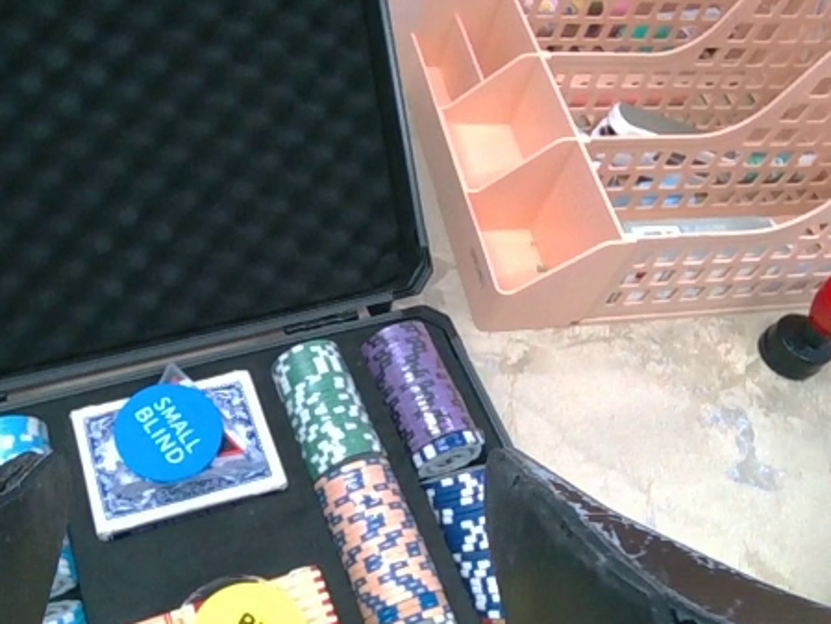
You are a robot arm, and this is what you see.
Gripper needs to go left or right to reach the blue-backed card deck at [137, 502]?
To reach the blue-backed card deck at [137, 502], the hand has to go left.
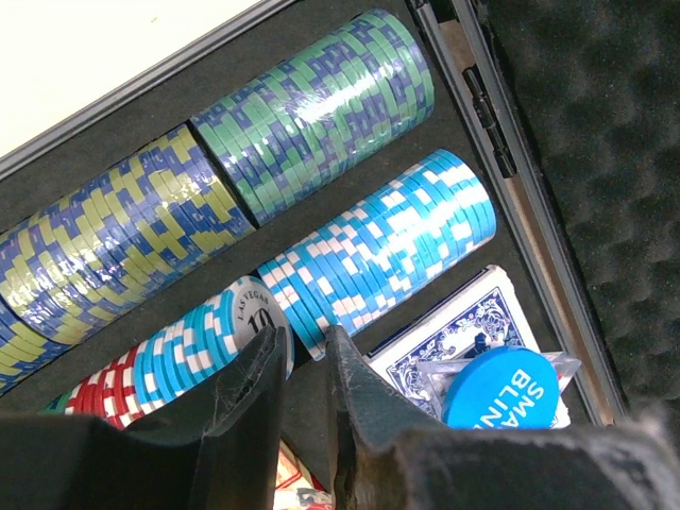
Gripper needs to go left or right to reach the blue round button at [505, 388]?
To reach the blue round button at [505, 388], the hand has to go right.
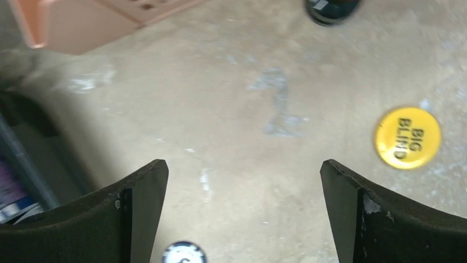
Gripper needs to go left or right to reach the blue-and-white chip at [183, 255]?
To reach the blue-and-white chip at [183, 255], the hand has to go left.
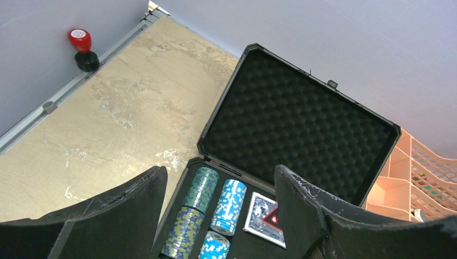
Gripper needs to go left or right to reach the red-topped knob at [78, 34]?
To reach the red-topped knob at [78, 34], the hand has to go left.
